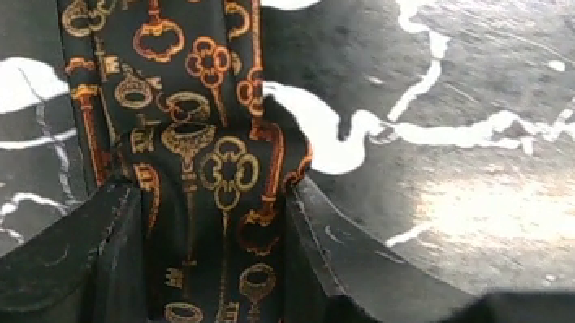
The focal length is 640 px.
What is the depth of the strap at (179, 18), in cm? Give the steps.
Actual size ≈ 4.5 cm
Edges: (62, 30), (259, 10)
Apparent size = √((259 - 62)² + (30 - 10)²) = 198 px
Distance = focal length · actual size / apparent size = 640 · 4.5 / 198 = 14.5 cm
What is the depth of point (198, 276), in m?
0.13
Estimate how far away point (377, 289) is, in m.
0.07
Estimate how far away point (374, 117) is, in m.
0.15
